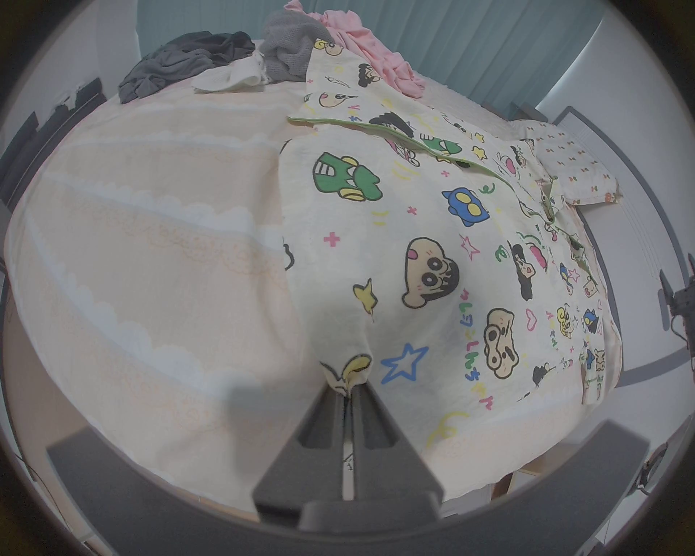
Which one is less deep in the scene, the point at <221, 190> or the point at <297, 400>? the point at <297, 400>
Going by depth from the camera, is the point at <258, 403> the nearer one relative to the point at <517, 305>? yep
Can you tell how far the point at <305, 212> is from the camera? about 9.9 cm
So how far is the point at <297, 400> from the point at <195, 260>? about 8.5 cm
Tell me the distance from the viewpoint to the point at <249, 210>. about 9.9 cm
